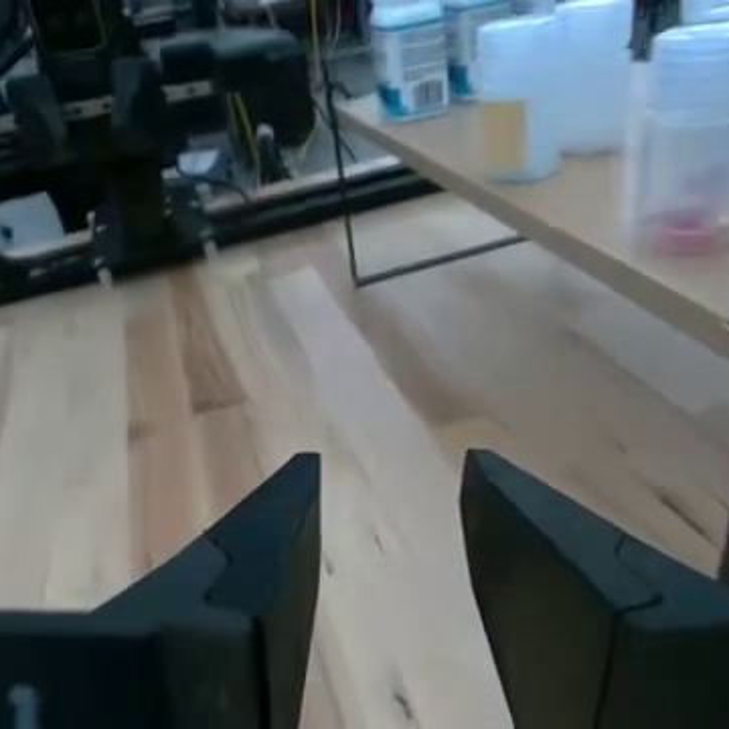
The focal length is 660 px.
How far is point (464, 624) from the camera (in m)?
0.280
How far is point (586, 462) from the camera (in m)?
0.351
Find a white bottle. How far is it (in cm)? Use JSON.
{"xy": [410, 49], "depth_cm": 39.0}
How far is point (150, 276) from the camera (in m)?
0.659
